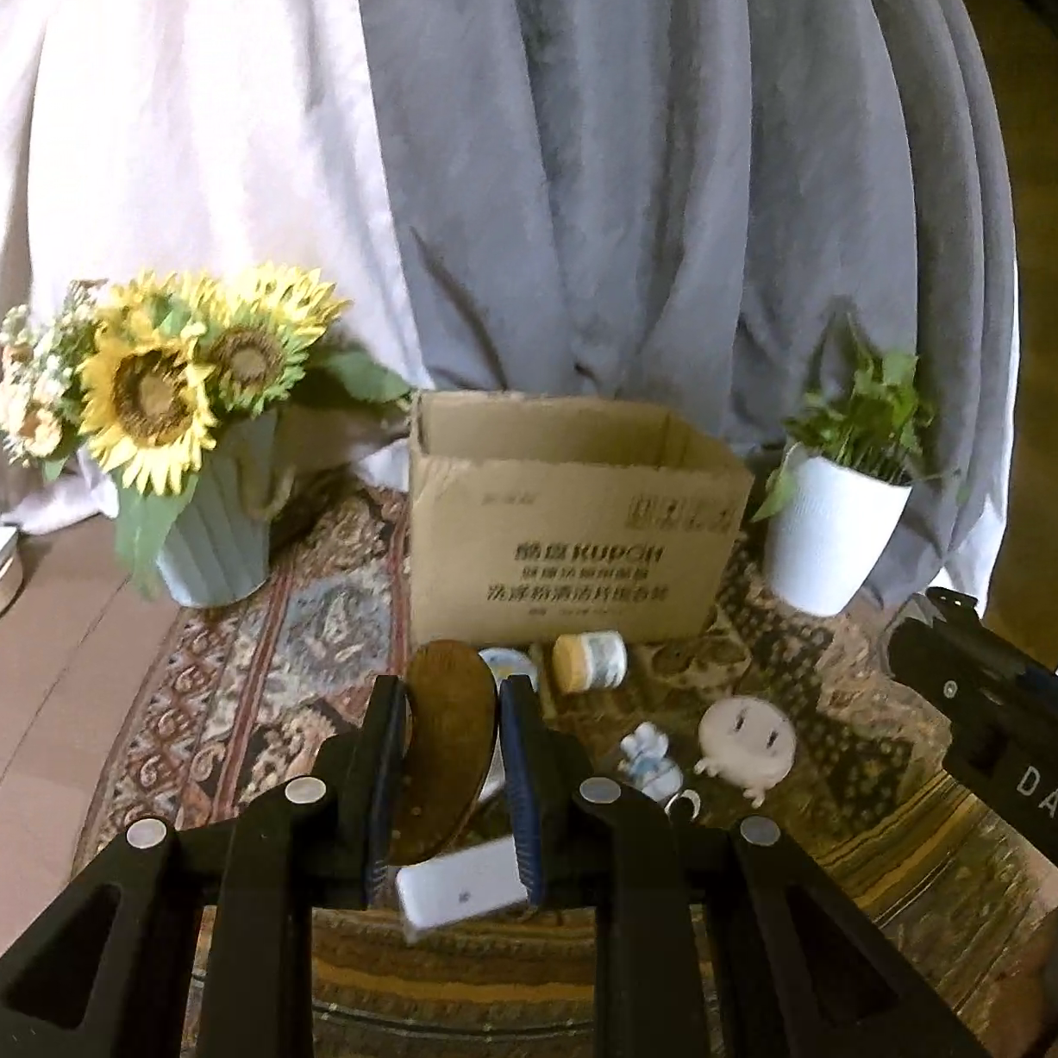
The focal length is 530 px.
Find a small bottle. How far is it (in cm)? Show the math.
Pixel: (588, 662)
Edges: (552, 665), (627, 658)
Size in the image = sqrt((627 - 552)**2 + (665 - 658)**2) = 75 px
True size ~ 5.1 cm
Distance = focal length * true size / size in the image = 530 * 5.1 / 75 = 36.0 cm
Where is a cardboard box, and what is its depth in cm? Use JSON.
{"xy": [554, 518], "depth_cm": 32.3}
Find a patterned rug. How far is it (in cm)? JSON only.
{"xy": [483, 1004], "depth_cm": 17.8}
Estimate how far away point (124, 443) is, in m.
0.259
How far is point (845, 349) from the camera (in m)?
0.399
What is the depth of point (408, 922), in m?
0.214
